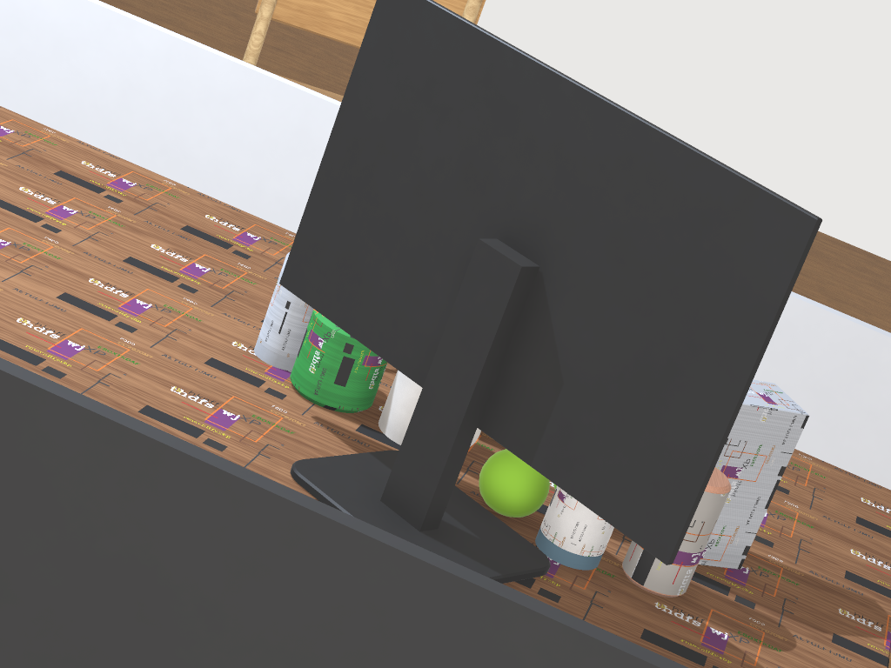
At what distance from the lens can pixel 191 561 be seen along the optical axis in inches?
62.66

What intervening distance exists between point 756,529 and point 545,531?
0.793 feet

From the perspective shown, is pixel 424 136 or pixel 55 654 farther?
pixel 424 136

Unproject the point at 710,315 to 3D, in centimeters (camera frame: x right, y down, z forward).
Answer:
(21.7, -1.5, 168.8)

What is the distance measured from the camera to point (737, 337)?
5.482ft

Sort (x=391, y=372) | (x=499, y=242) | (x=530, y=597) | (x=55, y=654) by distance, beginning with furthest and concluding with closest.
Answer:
(x=391, y=372), (x=499, y=242), (x=55, y=654), (x=530, y=597)

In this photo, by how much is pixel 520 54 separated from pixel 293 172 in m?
0.831

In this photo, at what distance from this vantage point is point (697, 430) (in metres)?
1.700

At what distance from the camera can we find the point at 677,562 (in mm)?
1933

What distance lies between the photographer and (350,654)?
157.7 cm

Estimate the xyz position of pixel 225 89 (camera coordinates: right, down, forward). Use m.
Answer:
(-0.277, -0.309, 2.596)

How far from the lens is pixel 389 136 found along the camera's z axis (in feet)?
6.299

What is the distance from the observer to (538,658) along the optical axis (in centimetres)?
153.7

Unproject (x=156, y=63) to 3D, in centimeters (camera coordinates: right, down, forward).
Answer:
(-36.7, -34.4, 261.1)

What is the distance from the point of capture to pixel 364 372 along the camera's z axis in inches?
81.54

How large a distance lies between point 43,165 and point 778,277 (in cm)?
112.0

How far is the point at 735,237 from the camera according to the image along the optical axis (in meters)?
1.669

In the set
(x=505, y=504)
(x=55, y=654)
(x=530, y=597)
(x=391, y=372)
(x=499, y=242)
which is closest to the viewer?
(x=530, y=597)

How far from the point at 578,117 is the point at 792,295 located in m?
0.785

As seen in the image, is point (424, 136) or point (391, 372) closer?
point (424, 136)

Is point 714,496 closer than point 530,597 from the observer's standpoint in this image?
No

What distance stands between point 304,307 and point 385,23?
13.34 inches

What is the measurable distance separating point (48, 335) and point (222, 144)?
2.157 ft
